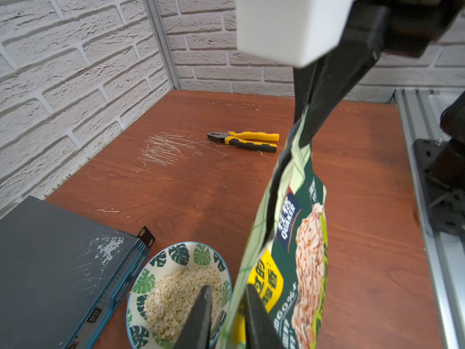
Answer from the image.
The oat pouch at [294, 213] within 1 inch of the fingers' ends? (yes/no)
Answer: No.
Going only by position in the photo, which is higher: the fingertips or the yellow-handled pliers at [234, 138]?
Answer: In the photo, the yellow-handled pliers at [234, 138] appears higher than the fingertips.
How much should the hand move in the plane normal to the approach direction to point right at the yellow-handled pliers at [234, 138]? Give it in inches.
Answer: It's 0.5 inches to the right and 1.6 inches down.
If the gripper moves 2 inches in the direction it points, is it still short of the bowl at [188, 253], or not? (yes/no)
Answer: Yes.
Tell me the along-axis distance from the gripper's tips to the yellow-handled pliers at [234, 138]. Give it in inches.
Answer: About 15.6 inches.
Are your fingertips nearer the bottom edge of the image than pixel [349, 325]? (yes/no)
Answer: No.
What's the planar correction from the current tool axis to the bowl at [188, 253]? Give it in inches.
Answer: The sideways and vertical offset from the gripper's axis to the bowl at [188, 253] is 2.3 inches to the left and 4.8 inches down.
